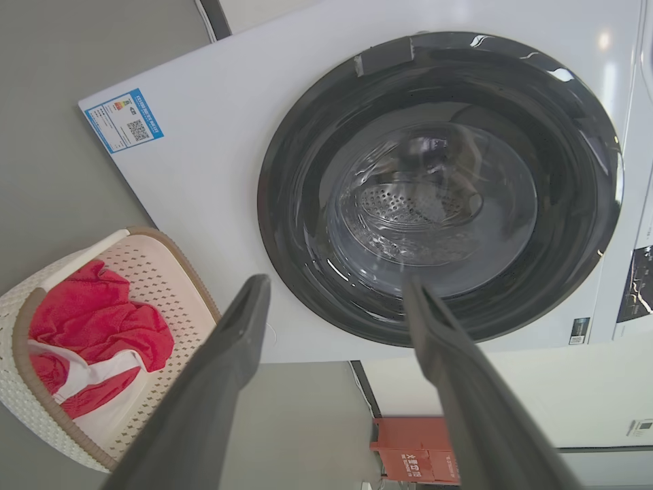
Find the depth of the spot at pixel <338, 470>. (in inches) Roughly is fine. Around 52 inches.
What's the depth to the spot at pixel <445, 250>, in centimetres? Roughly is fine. Depth: 58 centimetres.
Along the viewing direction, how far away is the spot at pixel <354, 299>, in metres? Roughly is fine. It's about 0.61 metres away.
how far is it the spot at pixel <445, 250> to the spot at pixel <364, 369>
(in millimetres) It's about 1209 millimetres.
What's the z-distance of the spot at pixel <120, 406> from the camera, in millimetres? Approximately 500 millimetres.
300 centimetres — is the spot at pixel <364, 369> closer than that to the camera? yes
